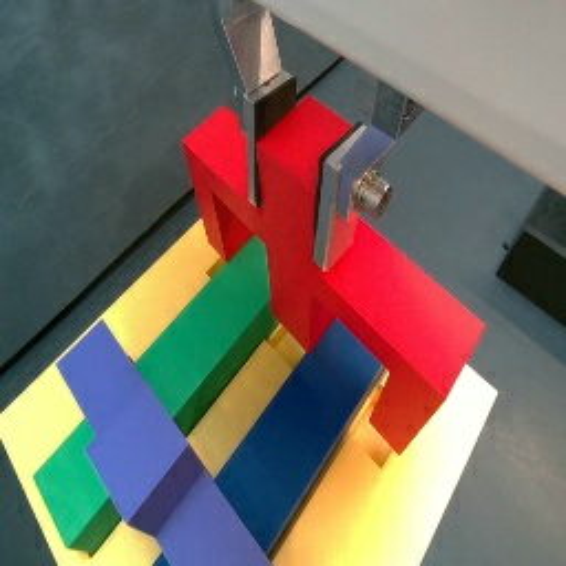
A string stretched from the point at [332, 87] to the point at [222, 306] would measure 33 centimetres.
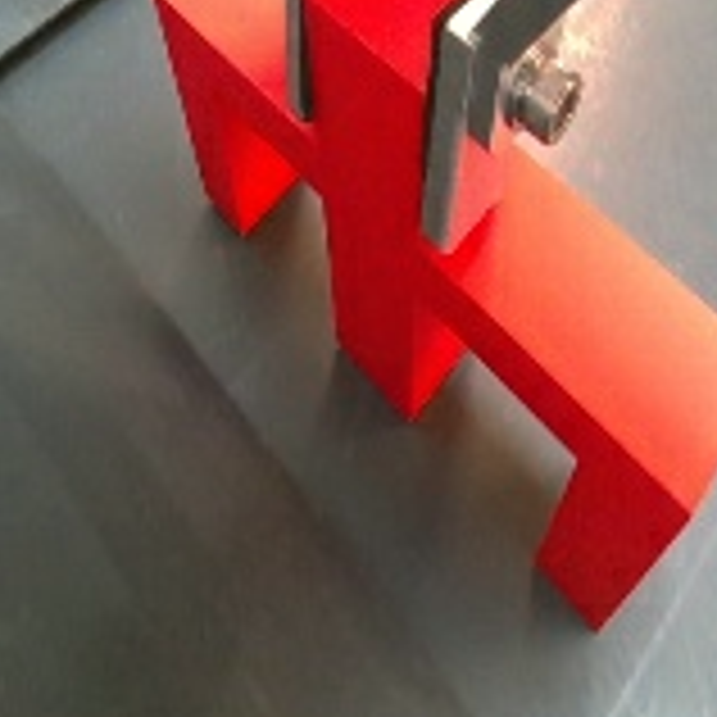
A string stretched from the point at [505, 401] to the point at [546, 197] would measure 6 centimetres.
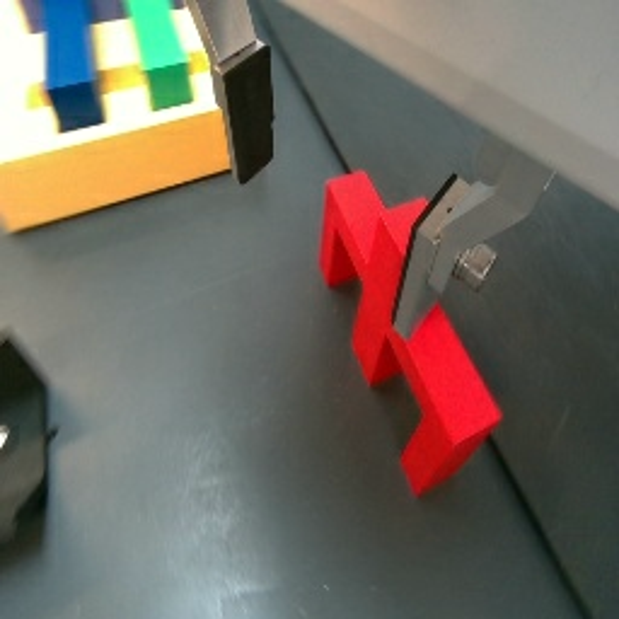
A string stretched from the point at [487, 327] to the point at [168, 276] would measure 24 centimetres.
